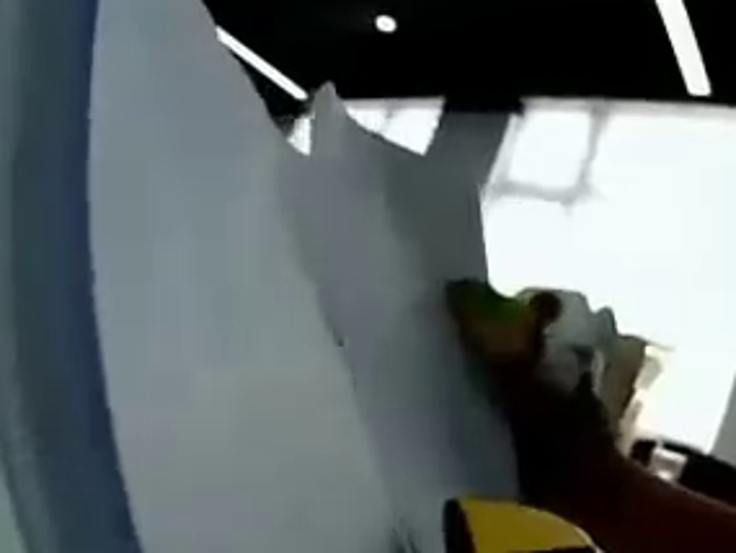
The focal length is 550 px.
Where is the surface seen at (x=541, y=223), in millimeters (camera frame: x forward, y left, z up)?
(3007, -989, 298)

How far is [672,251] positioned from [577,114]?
1126 millimetres

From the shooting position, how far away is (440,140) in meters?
3.739

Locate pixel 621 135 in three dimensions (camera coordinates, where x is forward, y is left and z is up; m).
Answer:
(2.833, -1.456, 0.802)

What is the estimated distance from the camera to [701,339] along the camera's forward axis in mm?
2160

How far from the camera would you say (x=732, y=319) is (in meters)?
2.078

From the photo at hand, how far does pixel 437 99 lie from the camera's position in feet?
12.778

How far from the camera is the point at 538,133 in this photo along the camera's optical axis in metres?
3.217

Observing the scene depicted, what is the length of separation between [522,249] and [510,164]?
60.9 centimetres

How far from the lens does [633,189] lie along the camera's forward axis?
105.10 inches

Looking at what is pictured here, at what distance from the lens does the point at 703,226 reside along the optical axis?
2.326 metres

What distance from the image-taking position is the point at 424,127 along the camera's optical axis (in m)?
3.886

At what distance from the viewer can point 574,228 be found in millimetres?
2849

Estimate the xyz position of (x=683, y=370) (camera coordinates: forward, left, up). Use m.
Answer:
(2.174, -1.429, -0.451)
